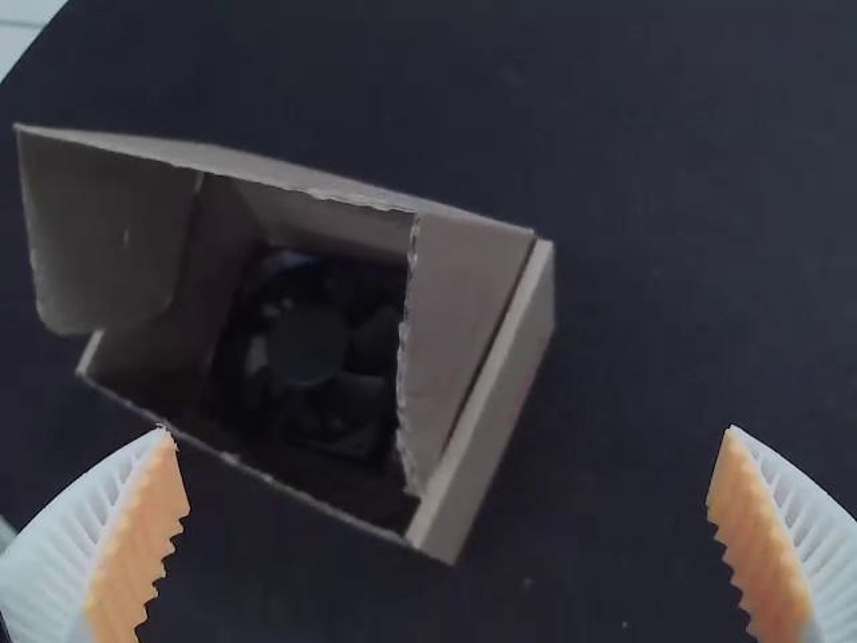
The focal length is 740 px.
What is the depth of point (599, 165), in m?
0.398
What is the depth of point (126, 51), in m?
0.516
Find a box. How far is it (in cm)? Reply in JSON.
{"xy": [482, 427], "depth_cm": 27.4}
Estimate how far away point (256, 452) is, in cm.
35.9
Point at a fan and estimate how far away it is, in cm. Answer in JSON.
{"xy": [315, 355], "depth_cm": 35.4}
